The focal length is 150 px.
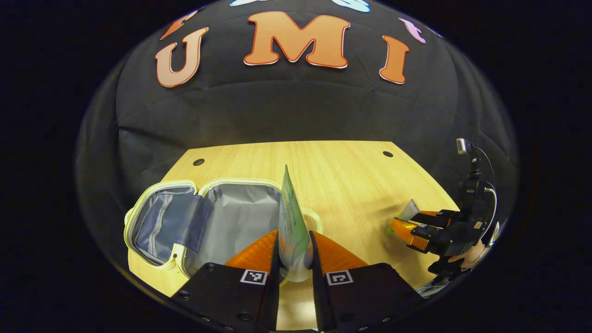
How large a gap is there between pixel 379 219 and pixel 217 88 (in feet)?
2.44

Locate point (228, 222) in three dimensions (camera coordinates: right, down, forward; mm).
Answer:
(-172, 154, 332)

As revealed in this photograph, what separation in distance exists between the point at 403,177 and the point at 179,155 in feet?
3.52

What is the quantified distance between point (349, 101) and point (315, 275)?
25.67 inches

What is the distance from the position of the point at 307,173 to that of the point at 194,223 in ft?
1.27

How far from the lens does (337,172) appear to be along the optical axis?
1.656 feet

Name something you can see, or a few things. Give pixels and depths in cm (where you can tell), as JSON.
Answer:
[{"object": "green-printed tube", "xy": [292, 226]}, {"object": "wooden table", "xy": [342, 180], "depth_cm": 47.4}, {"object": "suitcase", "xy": [203, 222], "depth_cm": 29.4}]

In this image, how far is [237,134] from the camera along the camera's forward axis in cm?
61.3

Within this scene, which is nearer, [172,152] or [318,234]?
[318,234]

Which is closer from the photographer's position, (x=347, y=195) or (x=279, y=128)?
(x=347, y=195)

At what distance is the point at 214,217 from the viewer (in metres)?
0.33

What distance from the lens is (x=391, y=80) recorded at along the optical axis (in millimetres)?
445

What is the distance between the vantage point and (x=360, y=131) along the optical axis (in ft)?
2.13

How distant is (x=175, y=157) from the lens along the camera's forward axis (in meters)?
0.61

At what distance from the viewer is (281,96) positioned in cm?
50.7

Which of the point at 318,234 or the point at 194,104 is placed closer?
the point at 318,234

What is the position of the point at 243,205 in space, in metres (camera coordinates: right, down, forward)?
(-0.143, 0.113, 0.386)

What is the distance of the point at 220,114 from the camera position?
20.65 inches
